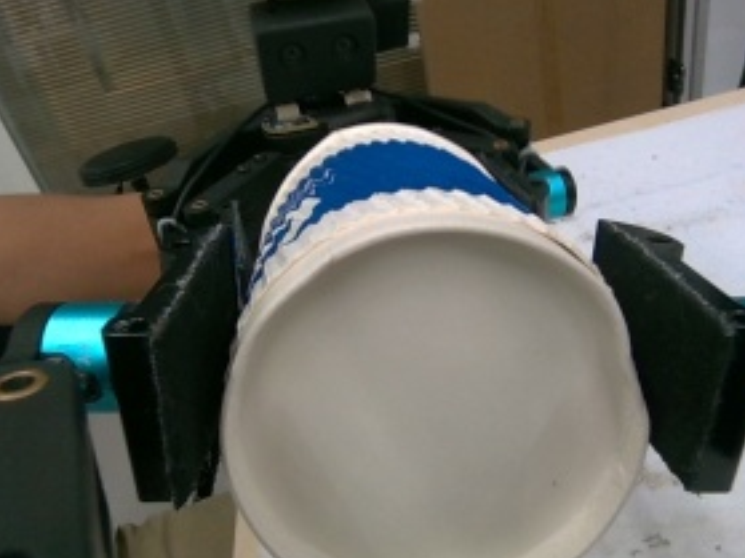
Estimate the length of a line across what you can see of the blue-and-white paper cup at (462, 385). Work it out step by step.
Real span ≈ 5.8 cm
Endpoints: (238, 329), (648, 432)
Span in pixels = √((648 − 238)² + (432 − 329)²) = 423 px
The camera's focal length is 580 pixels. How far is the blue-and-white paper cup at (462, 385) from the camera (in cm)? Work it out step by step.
Depth = focal length × real span / span in pixels = 580 × 5.8 / 423 = 8.0 cm
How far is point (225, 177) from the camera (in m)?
0.183
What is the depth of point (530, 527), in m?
0.086
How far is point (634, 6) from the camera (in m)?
1.732
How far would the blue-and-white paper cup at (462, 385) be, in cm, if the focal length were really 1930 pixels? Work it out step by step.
Depth = focal length × real span / span in pixels = 1930 × 5.8 / 423 = 26.5 cm
